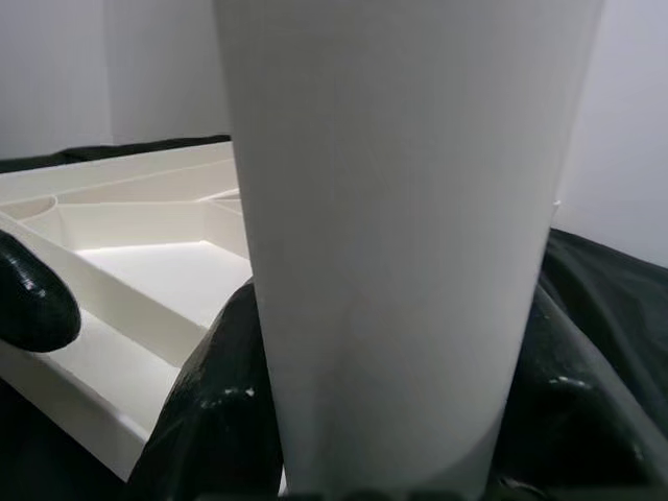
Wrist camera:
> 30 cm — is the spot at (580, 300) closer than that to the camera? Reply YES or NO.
NO
